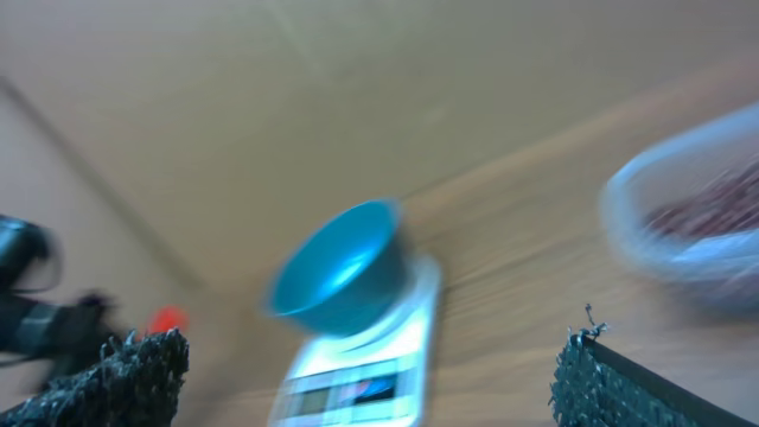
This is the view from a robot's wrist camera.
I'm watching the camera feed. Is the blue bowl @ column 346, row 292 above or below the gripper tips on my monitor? In the photo, the blue bowl @ column 346, row 292 is above the gripper tips.
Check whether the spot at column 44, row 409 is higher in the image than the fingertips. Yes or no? No.
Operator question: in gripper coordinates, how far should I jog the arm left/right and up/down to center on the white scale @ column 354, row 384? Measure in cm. The gripper should go 2.2 centimeters to the left and 22.0 centimeters down.
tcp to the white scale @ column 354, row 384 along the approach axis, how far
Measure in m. Something like 0.183 meters.
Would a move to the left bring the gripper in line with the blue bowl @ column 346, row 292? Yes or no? Yes.
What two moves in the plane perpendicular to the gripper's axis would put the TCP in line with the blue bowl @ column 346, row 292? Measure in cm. Aligning the claw with the blue bowl @ column 346, row 292 in the gripper's frame takes 2.7 centimeters to the left and 13.1 centimeters down.
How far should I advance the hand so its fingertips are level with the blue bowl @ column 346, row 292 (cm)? Roughly 20.3 centimeters ahead of the tips.
